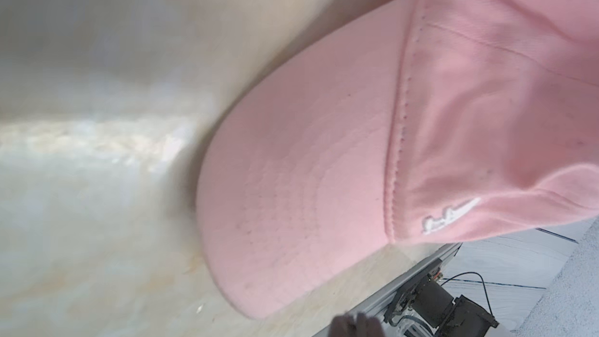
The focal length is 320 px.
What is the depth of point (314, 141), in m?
0.12
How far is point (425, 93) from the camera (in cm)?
12.0
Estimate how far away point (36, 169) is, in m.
0.08
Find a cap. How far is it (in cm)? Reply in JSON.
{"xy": [496, 105], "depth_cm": 12.2}
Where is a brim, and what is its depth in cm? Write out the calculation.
Position in the image: (291, 191)
Edges: (212, 140), (386, 160)
Apparent span = sqrt((386 - 212)**2 + (160 - 140)**2) = 175 px
True span ~ 6.4 cm
Depth = focal length * true span / apparent span = 320 * 6.4 / 175 = 11.7 cm
